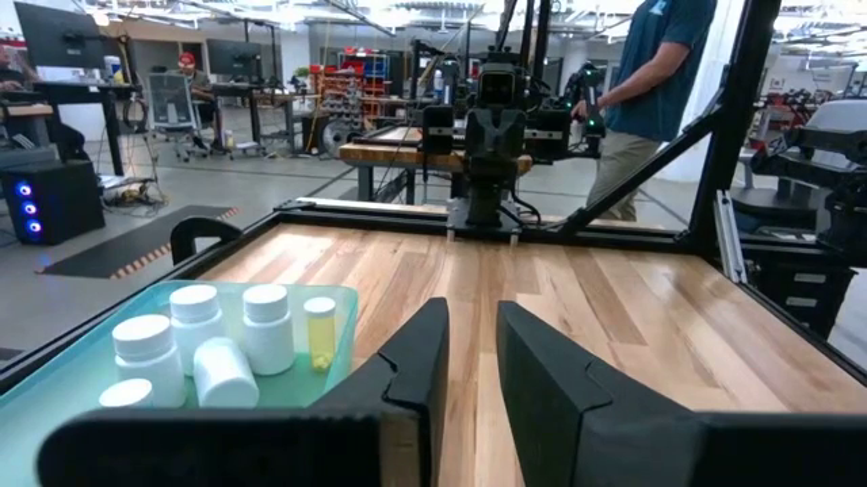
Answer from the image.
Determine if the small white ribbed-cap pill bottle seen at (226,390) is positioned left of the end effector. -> Yep.
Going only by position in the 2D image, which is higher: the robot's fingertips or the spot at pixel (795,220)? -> The spot at pixel (795,220).
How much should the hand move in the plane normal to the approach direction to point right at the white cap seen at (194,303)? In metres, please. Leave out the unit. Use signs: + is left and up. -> 0.21, -0.11
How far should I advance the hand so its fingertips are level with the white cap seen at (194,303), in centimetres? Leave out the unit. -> 22
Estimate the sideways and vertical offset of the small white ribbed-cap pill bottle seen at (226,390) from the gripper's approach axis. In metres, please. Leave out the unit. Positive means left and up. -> 0.16, -0.15
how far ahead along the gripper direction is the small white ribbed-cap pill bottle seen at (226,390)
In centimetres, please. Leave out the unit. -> 16
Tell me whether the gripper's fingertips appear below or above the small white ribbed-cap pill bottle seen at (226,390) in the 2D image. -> Above.
